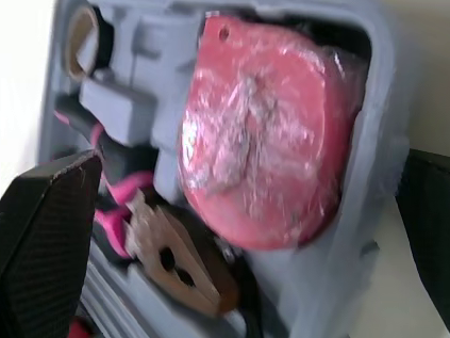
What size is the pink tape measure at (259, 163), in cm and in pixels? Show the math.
Real size ~ 5.2 cm
Opposite edges: (241, 247), (289, 29)
Apparent size = sqrt((289 - 241)**2 + (247 - 29)**2) = 223 px
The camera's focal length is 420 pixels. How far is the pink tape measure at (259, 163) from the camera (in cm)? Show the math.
Depth = focal length * real size / apparent size = 420 * 5.2 / 223 = 9.8 cm
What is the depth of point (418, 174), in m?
0.09
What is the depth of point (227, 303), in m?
0.12
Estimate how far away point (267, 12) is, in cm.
9.7
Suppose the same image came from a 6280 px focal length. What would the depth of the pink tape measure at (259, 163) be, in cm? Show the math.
Depth = focal length * real size / apparent size = 6280 * 5.2 / 223 = 146.4 cm
